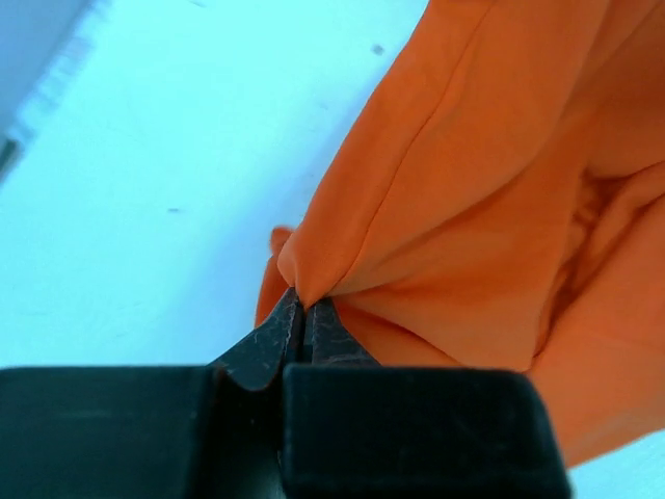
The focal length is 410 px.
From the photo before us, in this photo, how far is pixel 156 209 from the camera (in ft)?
1.154

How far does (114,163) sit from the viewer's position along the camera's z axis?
364 millimetres

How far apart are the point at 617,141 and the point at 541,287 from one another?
0.286ft

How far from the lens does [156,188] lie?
352 mm

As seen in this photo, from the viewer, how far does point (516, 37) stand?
0.514 feet

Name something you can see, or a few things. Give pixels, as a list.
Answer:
- orange t-shirt (488, 187)

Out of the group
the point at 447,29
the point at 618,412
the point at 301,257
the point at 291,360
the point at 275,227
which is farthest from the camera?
the point at 275,227

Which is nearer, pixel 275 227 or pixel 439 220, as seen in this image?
pixel 439 220

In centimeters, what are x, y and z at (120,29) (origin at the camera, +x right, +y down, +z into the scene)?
(-18.4, -20.1, 36.2)

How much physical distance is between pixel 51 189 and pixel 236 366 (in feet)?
1.316

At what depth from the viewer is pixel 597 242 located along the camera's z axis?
0.220m

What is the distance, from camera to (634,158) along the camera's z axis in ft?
0.698

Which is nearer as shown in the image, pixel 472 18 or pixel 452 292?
pixel 472 18

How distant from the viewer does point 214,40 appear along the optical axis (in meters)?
0.334

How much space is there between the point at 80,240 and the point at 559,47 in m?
0.393

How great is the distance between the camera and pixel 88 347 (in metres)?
0.375

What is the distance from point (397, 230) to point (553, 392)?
0.487 feet

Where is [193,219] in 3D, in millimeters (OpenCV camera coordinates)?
(-110, -28, 341)
